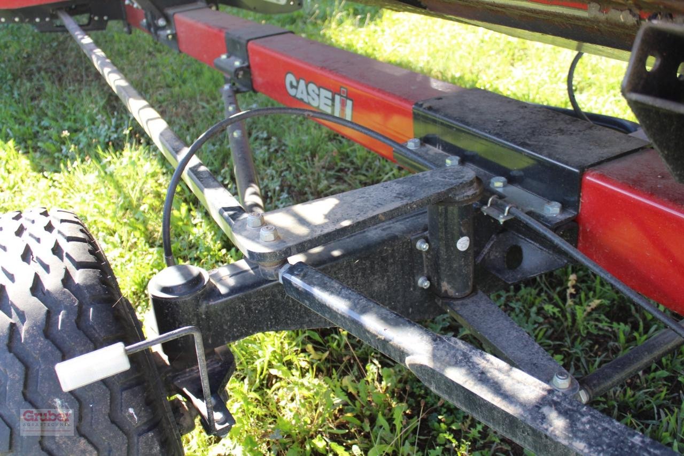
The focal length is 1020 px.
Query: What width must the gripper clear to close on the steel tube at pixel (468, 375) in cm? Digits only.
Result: 8
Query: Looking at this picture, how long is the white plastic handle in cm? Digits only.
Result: 11
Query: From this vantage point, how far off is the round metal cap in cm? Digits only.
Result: 172
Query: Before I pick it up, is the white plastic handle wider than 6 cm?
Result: No.
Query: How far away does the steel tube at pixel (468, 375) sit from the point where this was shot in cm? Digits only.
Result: 140
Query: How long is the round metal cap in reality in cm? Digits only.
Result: 11
